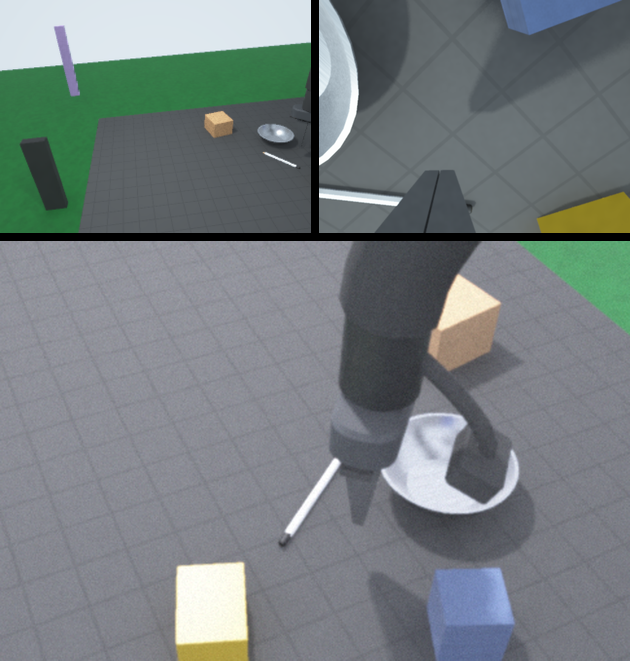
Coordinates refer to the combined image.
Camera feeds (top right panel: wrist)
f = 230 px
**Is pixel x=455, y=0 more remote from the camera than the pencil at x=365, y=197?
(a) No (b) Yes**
(a) No

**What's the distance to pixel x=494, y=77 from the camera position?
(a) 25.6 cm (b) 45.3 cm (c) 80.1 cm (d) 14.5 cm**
(d) 14.5 cm

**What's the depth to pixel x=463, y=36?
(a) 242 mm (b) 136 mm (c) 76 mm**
(b) 136 mm

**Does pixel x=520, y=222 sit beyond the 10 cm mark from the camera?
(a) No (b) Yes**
(b) Yes

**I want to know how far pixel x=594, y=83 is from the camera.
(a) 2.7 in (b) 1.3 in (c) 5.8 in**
(c) 5.8 in

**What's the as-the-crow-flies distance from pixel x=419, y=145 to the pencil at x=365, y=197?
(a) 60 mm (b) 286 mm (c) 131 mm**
(a) 60 mm

